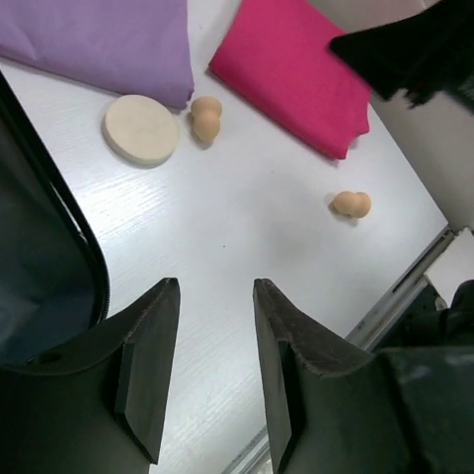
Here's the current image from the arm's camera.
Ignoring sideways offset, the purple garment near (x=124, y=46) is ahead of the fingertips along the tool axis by 39 cm.
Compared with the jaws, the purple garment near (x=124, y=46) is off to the left.
